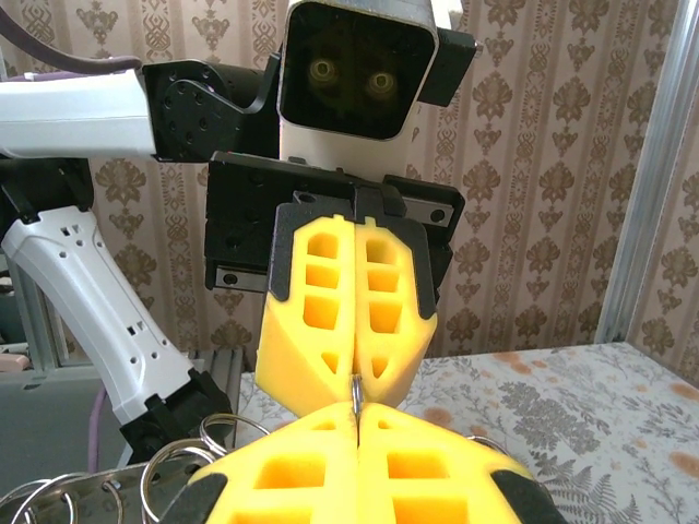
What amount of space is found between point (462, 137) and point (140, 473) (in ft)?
2.029

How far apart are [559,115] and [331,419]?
2.515 ft

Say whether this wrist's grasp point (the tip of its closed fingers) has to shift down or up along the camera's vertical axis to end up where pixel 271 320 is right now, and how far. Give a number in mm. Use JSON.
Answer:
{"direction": "up", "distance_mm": 20}

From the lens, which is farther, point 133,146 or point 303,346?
point 133,146

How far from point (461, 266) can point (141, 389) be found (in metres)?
0.563

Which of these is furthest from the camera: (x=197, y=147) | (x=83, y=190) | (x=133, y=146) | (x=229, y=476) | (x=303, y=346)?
(x=83, y=190)

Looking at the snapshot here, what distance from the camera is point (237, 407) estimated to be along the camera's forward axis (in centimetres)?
59.0

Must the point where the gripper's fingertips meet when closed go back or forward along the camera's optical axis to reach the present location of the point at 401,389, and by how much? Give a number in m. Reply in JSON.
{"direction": "forward", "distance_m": 0.026}

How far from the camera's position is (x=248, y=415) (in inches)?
22.70

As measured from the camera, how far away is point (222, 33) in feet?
1.899

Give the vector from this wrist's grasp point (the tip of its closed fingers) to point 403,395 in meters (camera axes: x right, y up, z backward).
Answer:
(0.014, -0.003, -0.030)

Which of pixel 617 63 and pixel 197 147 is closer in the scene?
pixel 197 147

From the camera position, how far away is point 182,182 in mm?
632

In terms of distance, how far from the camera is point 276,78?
22.5 cm

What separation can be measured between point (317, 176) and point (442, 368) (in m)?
0.608

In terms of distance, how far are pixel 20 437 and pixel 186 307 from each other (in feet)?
0.867

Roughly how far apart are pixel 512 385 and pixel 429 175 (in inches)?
14.11

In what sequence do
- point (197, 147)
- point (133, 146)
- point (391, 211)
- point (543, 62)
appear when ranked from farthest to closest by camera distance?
1. point (543, 62)
2. point (133, 146)
3. point (197, 147)
4. point (391, 211)

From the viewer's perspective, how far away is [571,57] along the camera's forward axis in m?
0.677

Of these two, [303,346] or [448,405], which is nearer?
[303,346]

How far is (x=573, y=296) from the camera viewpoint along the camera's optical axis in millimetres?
836

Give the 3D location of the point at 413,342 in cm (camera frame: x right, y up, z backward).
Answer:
(1.7, -2.2, -11.9)

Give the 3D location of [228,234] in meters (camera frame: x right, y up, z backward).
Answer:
(-0.047, 0.011, -0.163)

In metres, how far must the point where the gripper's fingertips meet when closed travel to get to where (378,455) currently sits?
0.026

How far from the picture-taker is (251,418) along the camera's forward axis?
0.572 m

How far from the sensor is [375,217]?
0.146 metres

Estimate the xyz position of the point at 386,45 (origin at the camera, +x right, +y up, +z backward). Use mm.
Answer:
(10, 62, -122)
